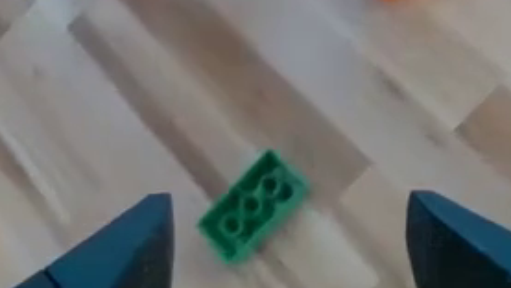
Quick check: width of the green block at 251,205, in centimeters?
Around 3.5 centimeters.
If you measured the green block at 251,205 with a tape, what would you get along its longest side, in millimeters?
Around 65 millimeters.
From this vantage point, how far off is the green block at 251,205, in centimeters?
Around 35.1 centimeters.
